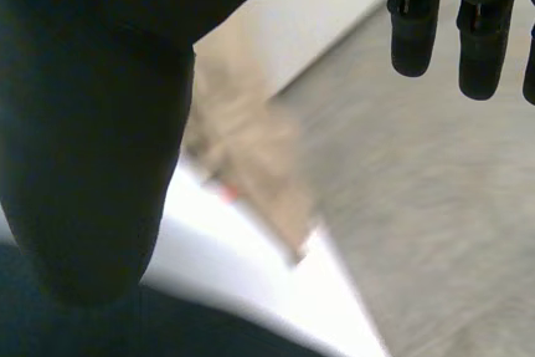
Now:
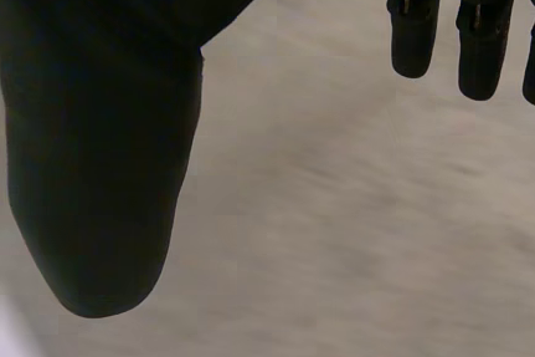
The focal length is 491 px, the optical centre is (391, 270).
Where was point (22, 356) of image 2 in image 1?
out of view
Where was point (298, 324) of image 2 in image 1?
out of view
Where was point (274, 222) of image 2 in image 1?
out of view
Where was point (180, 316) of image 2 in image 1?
out of view
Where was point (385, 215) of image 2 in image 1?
out of view
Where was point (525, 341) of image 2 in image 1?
out of view
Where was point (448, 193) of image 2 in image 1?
out of view
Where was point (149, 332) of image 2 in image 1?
out of view
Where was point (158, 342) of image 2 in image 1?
out of view
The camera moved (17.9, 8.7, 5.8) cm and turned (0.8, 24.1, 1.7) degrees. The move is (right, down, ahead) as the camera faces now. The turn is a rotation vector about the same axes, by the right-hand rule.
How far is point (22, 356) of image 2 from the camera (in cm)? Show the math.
In image 1: out of view, so can't triangulate
Depth ≈ 57.8 cm
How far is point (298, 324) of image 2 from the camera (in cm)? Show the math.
In image 1: out of view, so can't triangulate
Depth ≈ 59.8 cm
